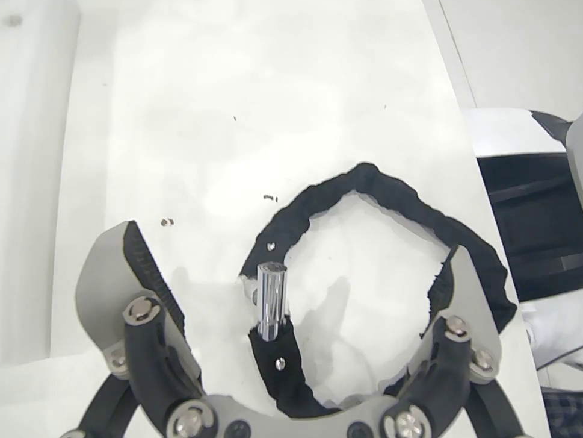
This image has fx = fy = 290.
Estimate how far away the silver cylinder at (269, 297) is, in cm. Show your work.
True span: about 4.9 cm
Edges: (269, 262), (269, 341)
Span in pixels = 341 - 262 = 79 px
Depth = focal length * true span / span in pixels = 290 * 4.9 / 79 = 18.0 cm
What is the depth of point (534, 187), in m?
0.60
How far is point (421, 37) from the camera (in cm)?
31.1
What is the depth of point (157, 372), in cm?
7.0
